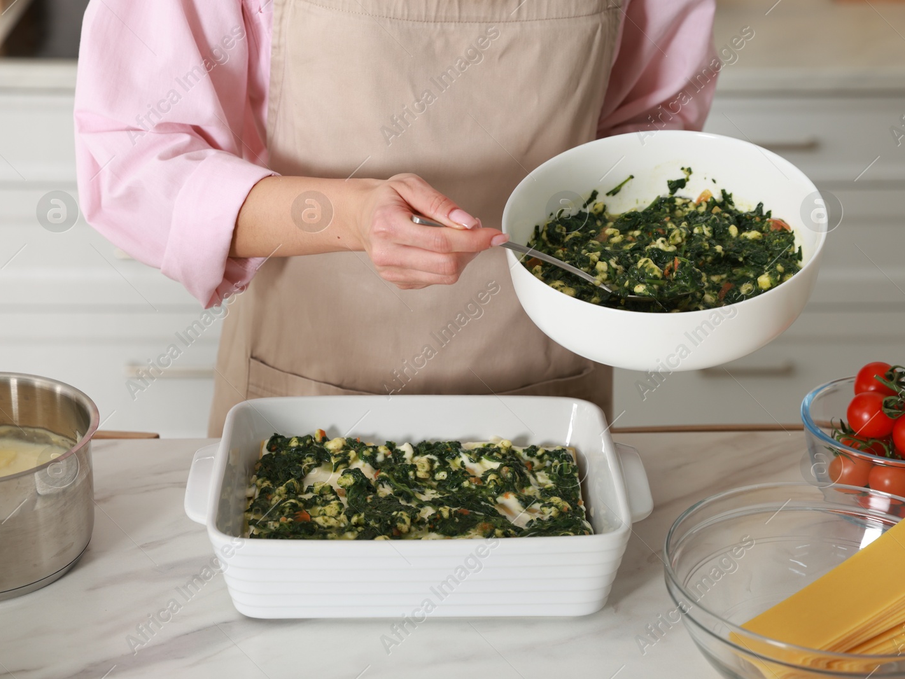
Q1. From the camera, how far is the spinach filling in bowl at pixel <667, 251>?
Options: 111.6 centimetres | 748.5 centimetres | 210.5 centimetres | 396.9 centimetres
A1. 111.6 centimetres

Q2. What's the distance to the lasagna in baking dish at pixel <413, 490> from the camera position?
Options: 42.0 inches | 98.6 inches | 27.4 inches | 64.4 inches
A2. 42.0 inches

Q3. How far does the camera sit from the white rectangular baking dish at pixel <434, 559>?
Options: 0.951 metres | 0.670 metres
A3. 0.951 metres

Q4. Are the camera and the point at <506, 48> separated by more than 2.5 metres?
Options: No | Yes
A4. No

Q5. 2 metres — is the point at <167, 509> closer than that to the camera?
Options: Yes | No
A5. Yes

